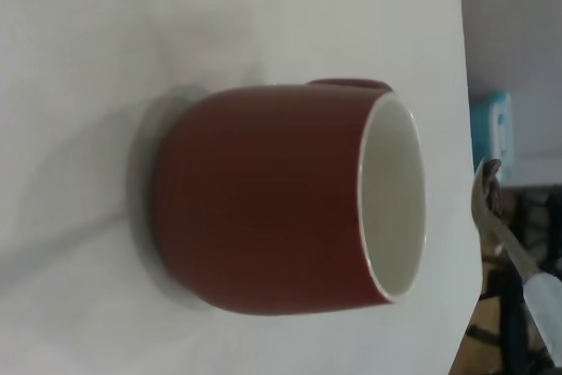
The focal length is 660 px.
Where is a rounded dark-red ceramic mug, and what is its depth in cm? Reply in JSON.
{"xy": [280, 200], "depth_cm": 22.2}
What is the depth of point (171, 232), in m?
0.25
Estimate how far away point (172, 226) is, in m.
0.24
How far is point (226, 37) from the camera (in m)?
0.30
